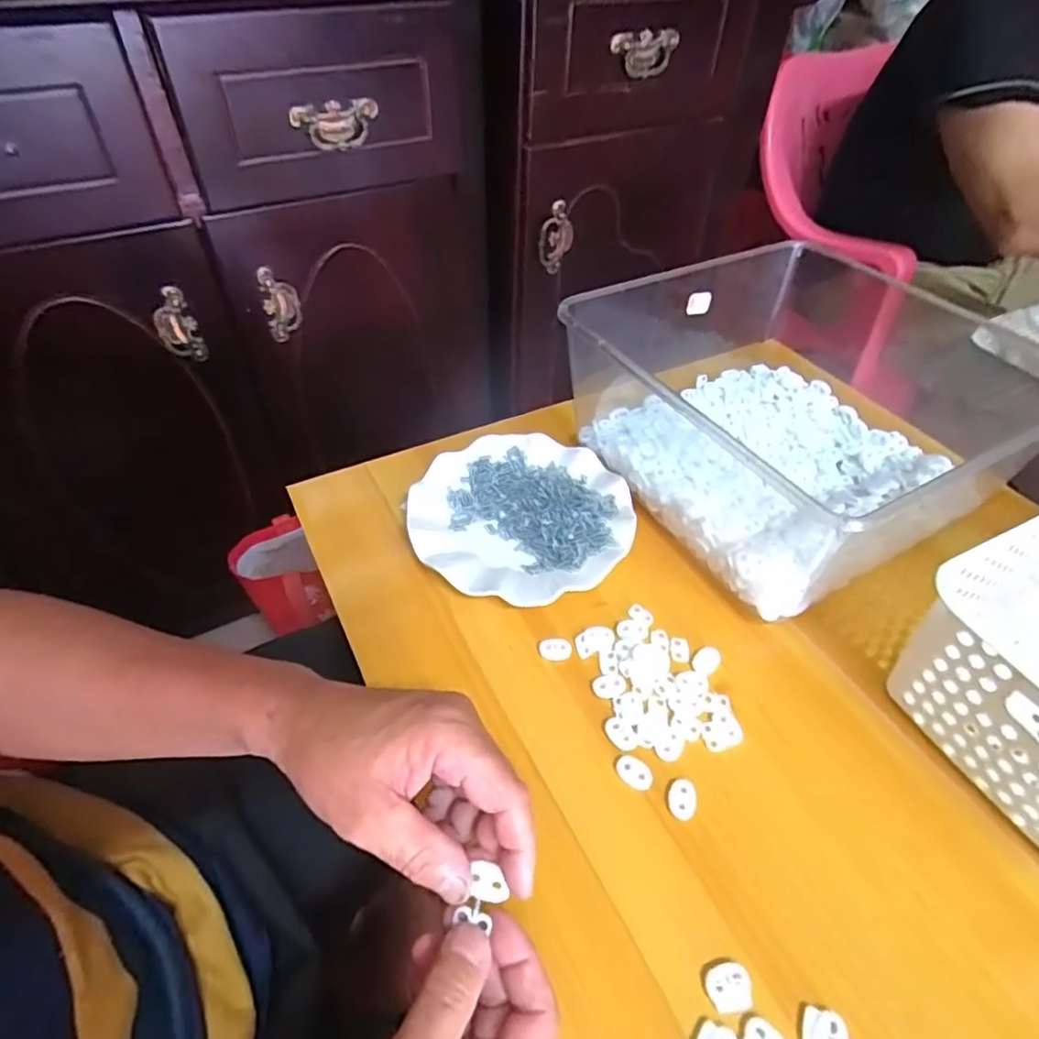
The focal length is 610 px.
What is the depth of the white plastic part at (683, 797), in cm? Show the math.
Endpoints: (682, 778), (682, 821)
Actual size ~ 2.6 cm
Apparent size = 821 - 778 = 43 px
Distance = focal length * actual size / apparent size = 610 * 2.6 / 43 = 36.9 cm
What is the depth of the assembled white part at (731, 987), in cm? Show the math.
Endpoints: (728, 960), (728, 1015)
Actual size ~ 2.7 cm
Apparent size = 1015 - 960 = 55 px
Distance = focal length * actual size / apparent size = 610 * 2.7 / 55 = 29.9 cm
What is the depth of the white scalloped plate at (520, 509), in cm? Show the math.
Endpoints: (405, 519), (637, 519)
Actual size ~ 19.6 cm
Apparent size = 637 - 405 = 232 px
Distance = focal length * actual size / apparent size = 610 * 19.6 / 232 = 51.5 cm
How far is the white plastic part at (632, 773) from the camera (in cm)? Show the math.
Endpoints: (617, 758), (651, 786)
Actual size ~ 2.7 cm
Apparent size = sqrt((651 - 617)**2 + (786 - 758)**2) = 44 px
Distance = focal length * actual size / apparent size = 610 * 2.7 / 44 = 37.4 cm
